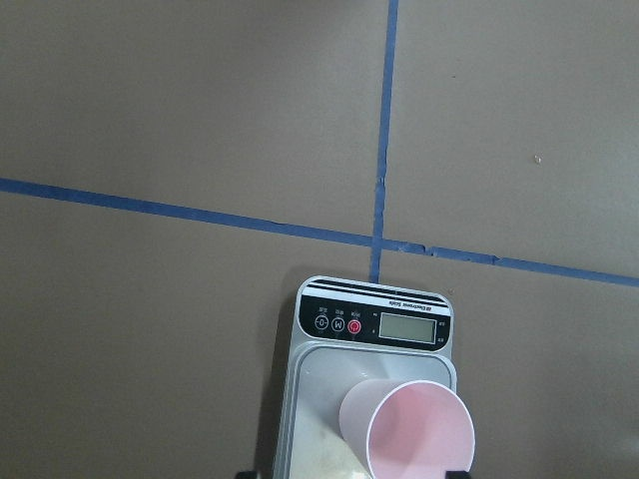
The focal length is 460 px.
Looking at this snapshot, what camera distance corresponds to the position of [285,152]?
42.2cm

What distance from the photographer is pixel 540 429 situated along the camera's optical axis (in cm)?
45.9

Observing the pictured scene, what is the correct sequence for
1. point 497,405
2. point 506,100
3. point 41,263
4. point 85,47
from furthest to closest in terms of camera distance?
point 506,100 → point 497,405 → point 85,47 → point 41,263

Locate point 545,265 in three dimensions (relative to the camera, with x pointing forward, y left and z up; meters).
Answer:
(0.485, -0.236, -0.025)

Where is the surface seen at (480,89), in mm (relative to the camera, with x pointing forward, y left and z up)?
(490, -170, 162)

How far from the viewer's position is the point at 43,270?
35.6 cm

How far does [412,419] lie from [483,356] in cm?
12.5

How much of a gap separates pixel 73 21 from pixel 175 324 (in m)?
0.27

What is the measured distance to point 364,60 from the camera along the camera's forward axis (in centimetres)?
45.6

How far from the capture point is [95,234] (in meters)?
0.37

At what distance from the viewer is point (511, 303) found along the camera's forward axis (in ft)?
1.53

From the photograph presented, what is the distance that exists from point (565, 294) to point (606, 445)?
161mm

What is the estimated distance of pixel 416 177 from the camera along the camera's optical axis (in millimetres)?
456

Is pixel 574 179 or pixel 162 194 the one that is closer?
pixel 162 194

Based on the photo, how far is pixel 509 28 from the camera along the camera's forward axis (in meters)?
0.51

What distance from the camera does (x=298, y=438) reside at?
0.36m

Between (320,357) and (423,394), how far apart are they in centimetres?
8.4

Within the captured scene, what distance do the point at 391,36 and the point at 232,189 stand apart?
0.23 meters

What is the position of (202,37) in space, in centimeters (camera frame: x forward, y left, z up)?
(41.4, 10.5, 18.3)

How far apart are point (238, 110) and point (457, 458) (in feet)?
1.08

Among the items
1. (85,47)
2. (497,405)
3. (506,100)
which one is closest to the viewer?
(85,47)
